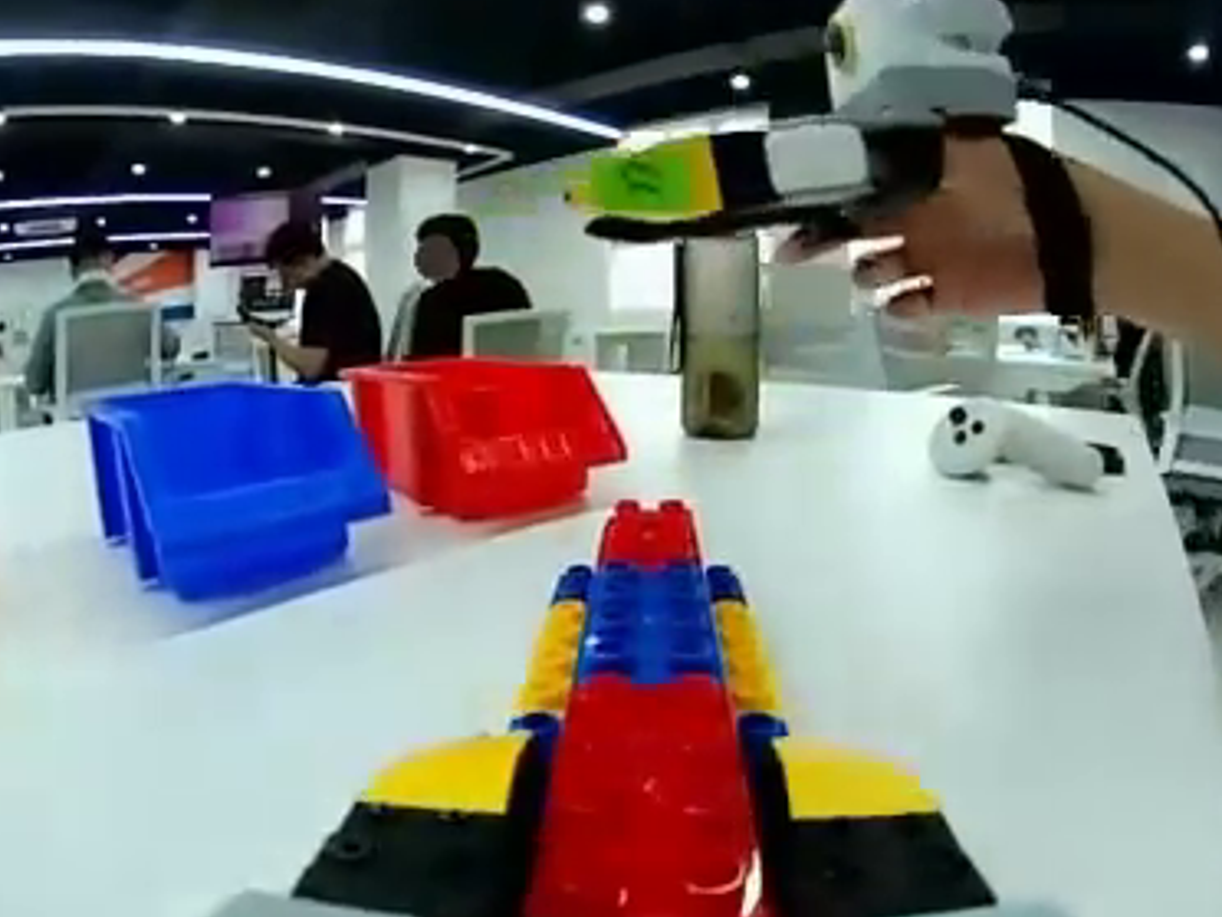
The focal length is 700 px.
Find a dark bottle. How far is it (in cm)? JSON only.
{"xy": [717, 336], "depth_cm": 61.0}
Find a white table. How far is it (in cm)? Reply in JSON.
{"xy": [119, 731], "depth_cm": 15.1}
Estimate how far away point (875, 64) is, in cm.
22.8
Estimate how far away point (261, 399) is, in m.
0.36
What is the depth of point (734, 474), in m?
0.48
